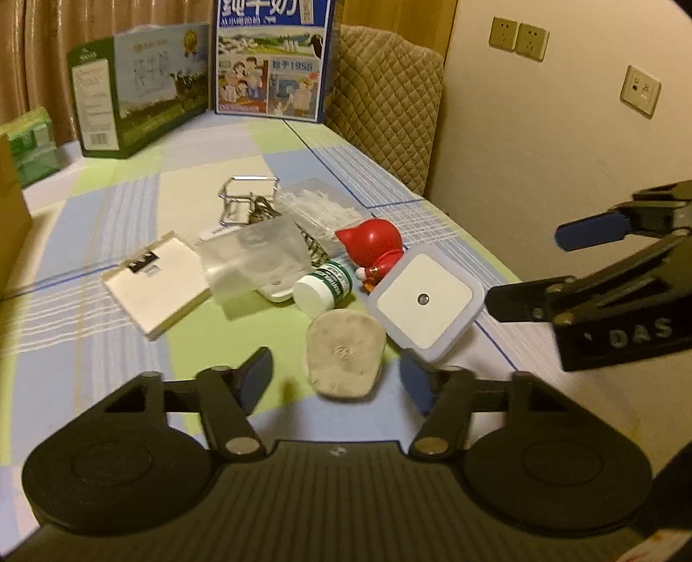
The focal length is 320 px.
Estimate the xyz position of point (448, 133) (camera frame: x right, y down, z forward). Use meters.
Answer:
(0.328, -0.424, 0.862)

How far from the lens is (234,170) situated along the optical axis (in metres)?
0.390

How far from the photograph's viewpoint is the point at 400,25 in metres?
0.633

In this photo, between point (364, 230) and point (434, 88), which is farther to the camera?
point (434, 88)

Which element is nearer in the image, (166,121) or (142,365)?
(142,365)

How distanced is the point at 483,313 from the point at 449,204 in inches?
30.44

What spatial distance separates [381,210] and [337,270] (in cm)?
15.4

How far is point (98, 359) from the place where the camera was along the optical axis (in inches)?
6.97

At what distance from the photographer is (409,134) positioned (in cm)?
78.9

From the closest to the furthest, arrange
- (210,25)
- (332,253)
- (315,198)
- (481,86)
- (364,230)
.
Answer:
(364,230) < (332,253) < (315,198) < (210,25) < (481,86)

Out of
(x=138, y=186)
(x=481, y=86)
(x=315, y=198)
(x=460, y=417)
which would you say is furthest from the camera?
(x=481, y=86)

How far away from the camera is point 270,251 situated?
22.6 cm

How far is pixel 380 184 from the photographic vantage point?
40.3 cm

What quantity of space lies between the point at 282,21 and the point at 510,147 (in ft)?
2.031

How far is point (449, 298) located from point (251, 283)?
13.4cm

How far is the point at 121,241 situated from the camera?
0.269 metres

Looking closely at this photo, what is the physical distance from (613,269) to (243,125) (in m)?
0.582

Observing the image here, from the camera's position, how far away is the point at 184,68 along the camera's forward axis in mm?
456

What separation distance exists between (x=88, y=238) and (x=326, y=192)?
0.263 metres

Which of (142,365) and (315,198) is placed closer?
(142,365)

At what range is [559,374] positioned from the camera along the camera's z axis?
0.212 metres

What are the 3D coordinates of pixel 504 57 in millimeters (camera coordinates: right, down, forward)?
(425, -557, 606)

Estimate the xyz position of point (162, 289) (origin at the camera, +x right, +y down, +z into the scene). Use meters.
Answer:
(-0.142, 0.012, 0.234)
